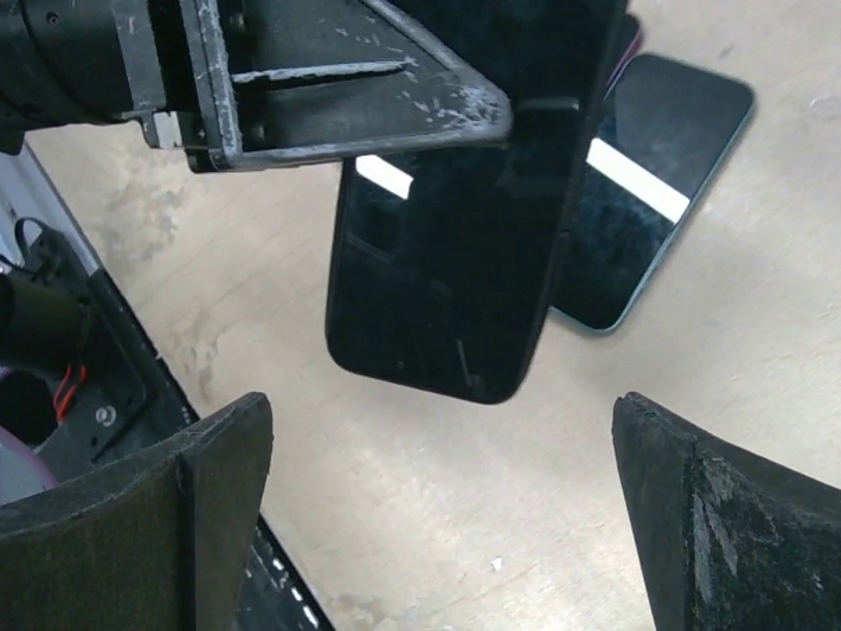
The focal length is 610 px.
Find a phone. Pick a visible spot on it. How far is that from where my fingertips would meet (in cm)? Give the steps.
Where the fingertips would meet: pixel (442, 405), depth ≈ 15.0 cm
Phone: pixel (677, 107), depth ≈ 30.8 cm
Ahead = object depth − fingertip depth = 30.8 − 15.0 = 15.8 cm
Right of the fingertips ≈ 11.9 cm
Down from the fingertips ≈ -13.6 cm
Straight-line distance = √(ahead² + right² + down²) = √(15.8² + 11.9² + (-13.6)²) = 24.0 cm
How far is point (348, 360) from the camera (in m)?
0.215
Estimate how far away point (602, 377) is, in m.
0.301
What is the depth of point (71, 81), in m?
0.181
